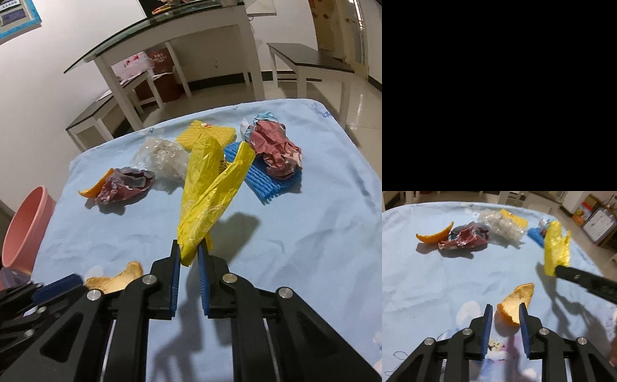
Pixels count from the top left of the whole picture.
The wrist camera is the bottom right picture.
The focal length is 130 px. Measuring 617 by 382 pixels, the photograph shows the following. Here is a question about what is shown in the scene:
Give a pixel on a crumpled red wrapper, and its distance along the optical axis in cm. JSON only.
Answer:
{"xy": [465, 237], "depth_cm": 18.2}

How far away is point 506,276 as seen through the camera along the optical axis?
7.75 inches

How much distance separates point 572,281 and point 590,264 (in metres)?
0.213

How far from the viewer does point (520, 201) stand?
1716mm

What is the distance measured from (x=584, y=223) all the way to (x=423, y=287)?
274.9 cm

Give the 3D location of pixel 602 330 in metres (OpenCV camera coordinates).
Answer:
(0.200, 0.094, 0.182)

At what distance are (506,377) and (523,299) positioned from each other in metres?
0.097

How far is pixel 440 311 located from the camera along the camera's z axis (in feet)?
0.469

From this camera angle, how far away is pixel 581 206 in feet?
5.959

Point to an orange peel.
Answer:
(517, 303)

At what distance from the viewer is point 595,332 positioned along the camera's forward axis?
0.176 m

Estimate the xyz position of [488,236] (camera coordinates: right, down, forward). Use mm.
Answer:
(-21, -93, 229)

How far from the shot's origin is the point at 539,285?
20.3 cm

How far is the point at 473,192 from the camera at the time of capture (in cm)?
144.5

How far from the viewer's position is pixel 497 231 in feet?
0.718

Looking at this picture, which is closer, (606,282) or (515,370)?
(606,282)

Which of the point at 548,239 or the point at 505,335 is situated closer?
the point at 505,335

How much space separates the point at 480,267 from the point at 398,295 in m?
0.128

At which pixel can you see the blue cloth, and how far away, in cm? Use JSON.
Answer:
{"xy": [421, 287], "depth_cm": 14.9}

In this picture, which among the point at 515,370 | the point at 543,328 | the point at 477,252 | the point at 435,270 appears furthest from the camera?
the point at 477,252
